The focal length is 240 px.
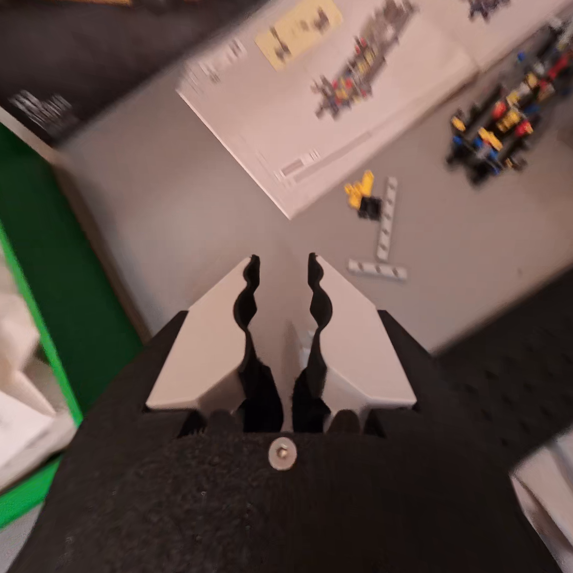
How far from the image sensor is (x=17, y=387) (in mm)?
109

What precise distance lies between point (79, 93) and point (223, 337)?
30.7cm

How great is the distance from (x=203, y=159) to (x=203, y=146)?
0.016 m

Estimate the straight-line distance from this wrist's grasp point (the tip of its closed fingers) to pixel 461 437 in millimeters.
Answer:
116

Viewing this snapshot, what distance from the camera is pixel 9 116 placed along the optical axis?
252mm

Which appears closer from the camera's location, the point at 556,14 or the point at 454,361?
the point at 454,361

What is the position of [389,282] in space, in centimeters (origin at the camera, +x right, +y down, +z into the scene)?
(9.8, -0.4, 22.9)

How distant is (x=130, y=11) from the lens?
21.5cm

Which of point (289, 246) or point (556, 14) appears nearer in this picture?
point (289, 246)

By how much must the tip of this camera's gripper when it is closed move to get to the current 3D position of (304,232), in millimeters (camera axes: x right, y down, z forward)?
(18, -38, 84)

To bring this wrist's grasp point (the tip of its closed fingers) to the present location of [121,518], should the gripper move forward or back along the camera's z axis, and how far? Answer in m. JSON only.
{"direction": "back", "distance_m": 0.111}

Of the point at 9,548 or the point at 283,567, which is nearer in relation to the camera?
the point at 283,567

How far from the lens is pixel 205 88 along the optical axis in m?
0.264

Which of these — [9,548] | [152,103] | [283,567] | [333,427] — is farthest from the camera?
[152,103]

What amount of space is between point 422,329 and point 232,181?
9.17 inches

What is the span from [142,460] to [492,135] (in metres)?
0.367

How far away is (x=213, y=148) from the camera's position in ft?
0.826

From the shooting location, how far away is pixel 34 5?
17.7 cm

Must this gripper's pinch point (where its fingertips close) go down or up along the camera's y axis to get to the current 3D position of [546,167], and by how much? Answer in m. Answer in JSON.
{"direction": "up", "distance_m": 0.110}

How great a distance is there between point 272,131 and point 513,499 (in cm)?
29.9

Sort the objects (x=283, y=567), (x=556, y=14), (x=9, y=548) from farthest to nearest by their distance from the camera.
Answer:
(x=556, y=14) > (x=9, y=548) > (x=283, y=567)

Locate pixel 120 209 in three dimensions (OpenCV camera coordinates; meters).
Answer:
(-0.165, -0.077, 0.238)

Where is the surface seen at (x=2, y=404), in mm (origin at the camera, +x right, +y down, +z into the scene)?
(-125, 52, 106)

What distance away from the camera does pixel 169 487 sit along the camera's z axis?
0.147 feet

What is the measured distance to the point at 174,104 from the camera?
261mm

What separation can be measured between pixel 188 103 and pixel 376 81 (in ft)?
0.672

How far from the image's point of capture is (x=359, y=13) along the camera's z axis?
0.261 meters
